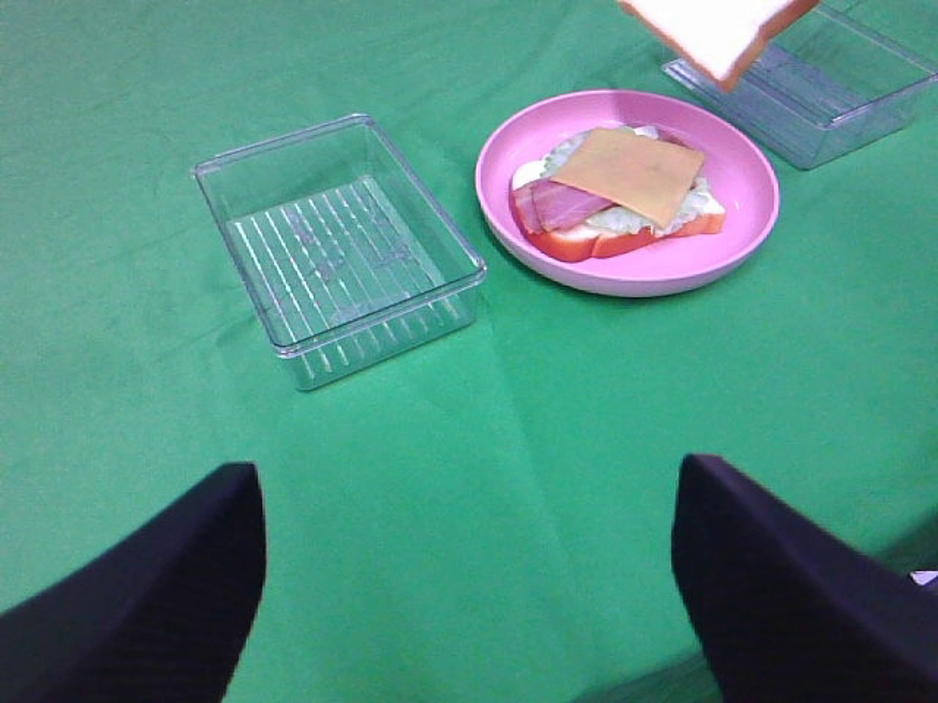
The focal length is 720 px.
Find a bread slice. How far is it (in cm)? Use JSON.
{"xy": [721, 35], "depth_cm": 40.8}
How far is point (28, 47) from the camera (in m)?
0.704
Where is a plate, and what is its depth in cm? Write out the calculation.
Location: (676, 264)
Edge pixels: (477, 193), (778, 193)
Size in the image = 778 − 477 = 301 px
Actual size ≈ 20.8 cm
Distance from the camera = focal length × actual size / size in the image = 720 × 20.8 / 301 = 49.8 cm
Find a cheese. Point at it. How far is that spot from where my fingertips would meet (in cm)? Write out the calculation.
Where the fingertips would meet: pixel (465, 509), depth ≈ 12.1 cm
Cheese: pixel (647, 175), depth ≈ 51.0 cm
Ahead = object depth − fingertip depth = 51.0 − 12.1 = 38.9 cm
Right of the fingertips ≈ 12.7 cm
Down from the fingertips ≈ -13.3 cm
Distance = √(ahead² + right² + down²) = √(38.9² + 12.7² + (-13.3)²) = 43.0 cm
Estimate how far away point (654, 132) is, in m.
0.559
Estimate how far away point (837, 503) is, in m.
0.383
